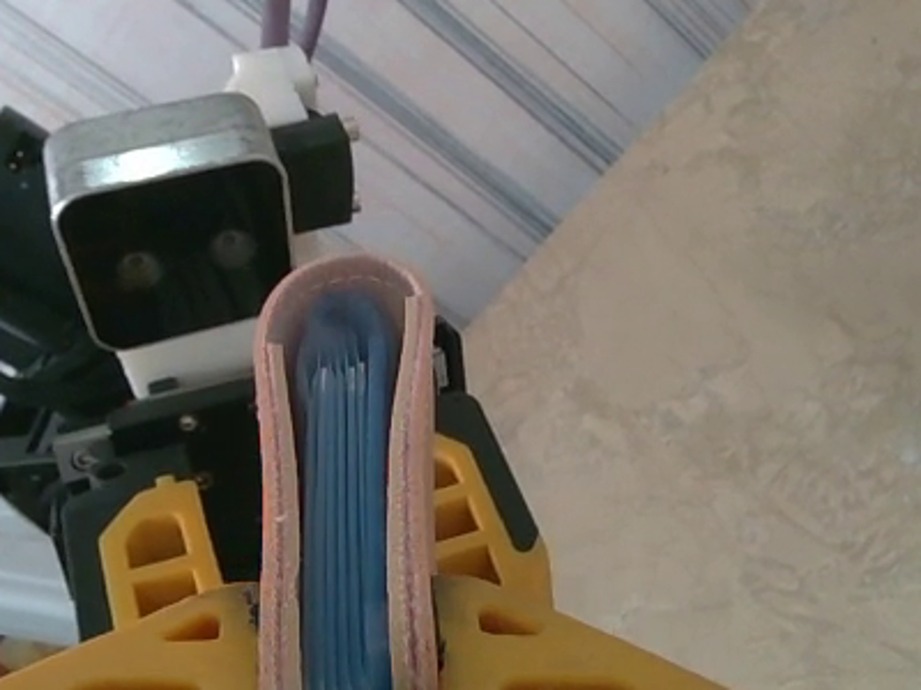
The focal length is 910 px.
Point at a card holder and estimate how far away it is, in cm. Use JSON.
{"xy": [286, 511], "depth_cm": 8.1}
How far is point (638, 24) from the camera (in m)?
0.686
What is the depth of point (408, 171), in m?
0.716
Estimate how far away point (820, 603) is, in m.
0.369
